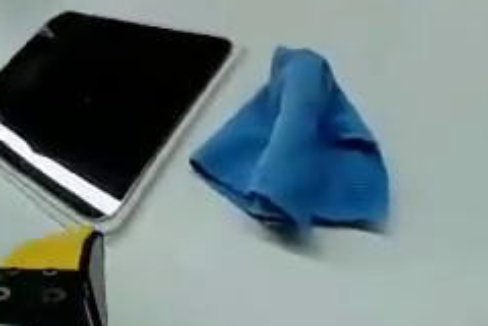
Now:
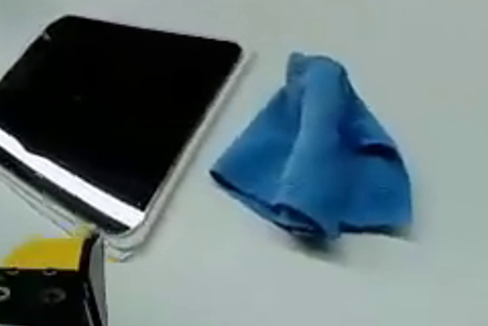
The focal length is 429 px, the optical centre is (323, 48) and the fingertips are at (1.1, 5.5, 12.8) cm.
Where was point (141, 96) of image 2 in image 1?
[131, 89]
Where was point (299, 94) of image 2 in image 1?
[280, 87]
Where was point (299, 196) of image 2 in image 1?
[271, 186]
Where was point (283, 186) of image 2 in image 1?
[256, 175]
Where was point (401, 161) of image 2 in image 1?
[380, 156]
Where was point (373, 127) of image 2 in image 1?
[354, 122]
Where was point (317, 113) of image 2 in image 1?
[296, 105]
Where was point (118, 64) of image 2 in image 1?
[113, 58]
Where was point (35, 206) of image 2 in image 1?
[26, 194]
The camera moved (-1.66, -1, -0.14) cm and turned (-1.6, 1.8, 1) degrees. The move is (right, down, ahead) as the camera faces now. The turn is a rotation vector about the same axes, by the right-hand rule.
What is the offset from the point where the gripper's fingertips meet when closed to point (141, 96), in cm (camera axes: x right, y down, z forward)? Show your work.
In image 1: (131, 89)
Lens distortion: too large to triangulate
Depth: about 26.9 cm
Right of the camera: about -12.3 cm
Down from the camera: about 3.3 cm
From the fingertips = (right, down, depth) - fingertips = (-12.3, 3.3, 26.9) - (1.1, 5.5, 12.8) = (-13.4, -2.2, 14.1) cm
Is that point where the fingertips would close? no
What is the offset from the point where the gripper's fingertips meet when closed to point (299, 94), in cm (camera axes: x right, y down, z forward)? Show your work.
In image 1: (280, 87)
Lens distortion: small
With the camera's turn undone = (280, 87) rotated by (1.6, -1.8, -1) degrees = (267, 76)
Shift in x = 267 - 299 = -32 px
Pixels from centre = 267 - 323 = -56 px
Depth = (focal length * move right - pixels from centre * move ahead) / shift = (429 * (-1.66) - (-56) * (-0.14)) / (-32) = (-712.14 - 7.84) / (-32) = -719.98 / (-32) = 22.5 cm
Right of the camera = (x - centre x) * depth / focal length = (299 - 323) * 22.5 / 429 = -1.3 cm
Down from the camera = (y - centre y) * depth / focal length = (94 - 48) * 22.5 / 429 = 2.4 cm
From the fingertips = (right, down, depth) - fingertips = (-1.3, 2.4, 22.5) - (1.1, 5.5, 12.8) = (-2.4, -3.1, 9.7) cm
Is that point where the fingertips would close? no
